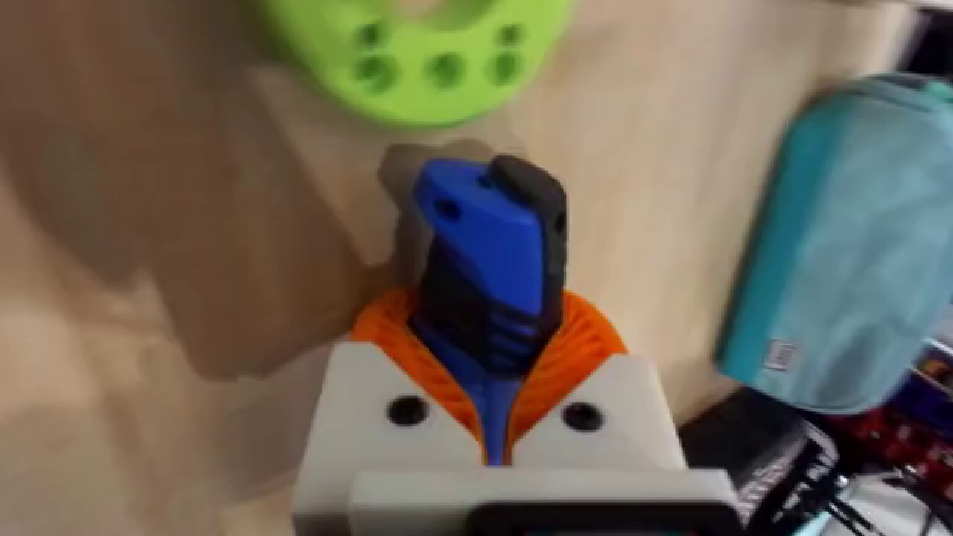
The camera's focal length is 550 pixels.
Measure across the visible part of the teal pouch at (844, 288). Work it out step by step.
Physical span ≈ 22.8 cm
Edge pixels: (806, 408), (912, 76)
Span in pixels = √((912 - 806)² + (408 - 76)²) = 349 px
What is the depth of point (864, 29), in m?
0.304
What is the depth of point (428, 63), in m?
0.134
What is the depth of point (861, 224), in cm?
30.2
